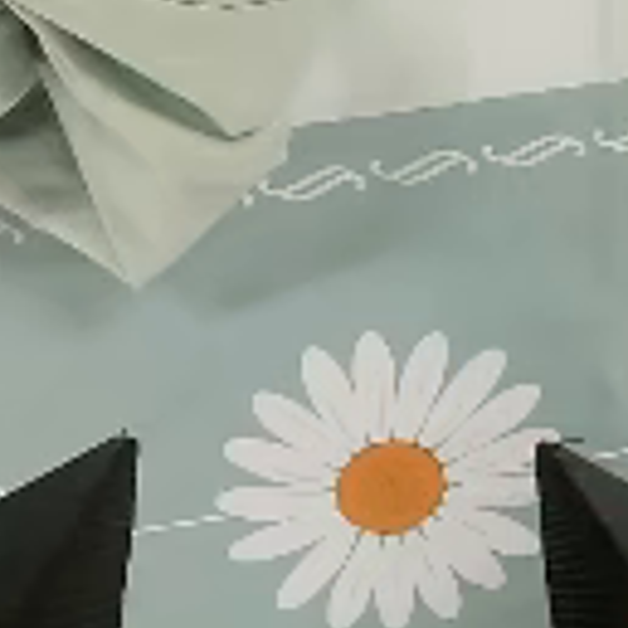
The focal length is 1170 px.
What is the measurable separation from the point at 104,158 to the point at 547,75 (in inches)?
5.47

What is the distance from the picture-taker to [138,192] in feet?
0.982

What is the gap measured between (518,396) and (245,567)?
11.1 cm

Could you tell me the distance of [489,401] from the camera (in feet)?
1.282

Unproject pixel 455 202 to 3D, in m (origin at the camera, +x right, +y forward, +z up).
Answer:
(0.044, 0.362, 0.035)

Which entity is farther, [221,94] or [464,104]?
[464,104]

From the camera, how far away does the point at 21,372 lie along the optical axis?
1.214 ft

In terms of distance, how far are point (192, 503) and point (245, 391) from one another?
0.045 m

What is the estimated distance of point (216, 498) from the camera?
0.395 metres

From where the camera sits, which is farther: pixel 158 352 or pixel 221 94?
pixel 158 352

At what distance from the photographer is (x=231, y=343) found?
14.69 inches

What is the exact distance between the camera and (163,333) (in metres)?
0.369

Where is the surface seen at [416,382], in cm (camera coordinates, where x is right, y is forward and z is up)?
(3.4, 38.5, -2.2)

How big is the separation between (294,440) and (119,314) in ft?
0.237

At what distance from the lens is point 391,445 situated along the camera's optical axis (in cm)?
39.3

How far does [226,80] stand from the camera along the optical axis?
27.2 centimetres

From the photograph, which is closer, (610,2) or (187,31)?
(187,31)

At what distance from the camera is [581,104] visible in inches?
13.92

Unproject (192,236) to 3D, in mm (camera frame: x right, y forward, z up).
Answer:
(-33, 323, 21)

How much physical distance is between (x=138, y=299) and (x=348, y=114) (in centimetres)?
8.6

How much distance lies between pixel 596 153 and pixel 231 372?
134 mm
